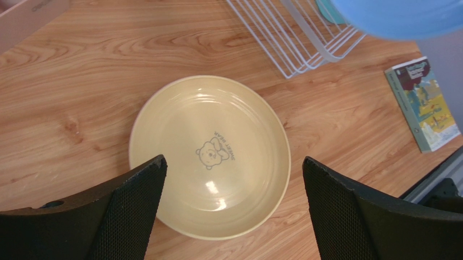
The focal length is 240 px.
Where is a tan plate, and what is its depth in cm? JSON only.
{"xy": [208, 124], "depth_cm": 31.3}
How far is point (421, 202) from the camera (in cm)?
45.4
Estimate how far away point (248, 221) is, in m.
0.28
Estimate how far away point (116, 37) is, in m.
0.30
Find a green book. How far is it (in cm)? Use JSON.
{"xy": [410, 76], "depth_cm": 51.9}
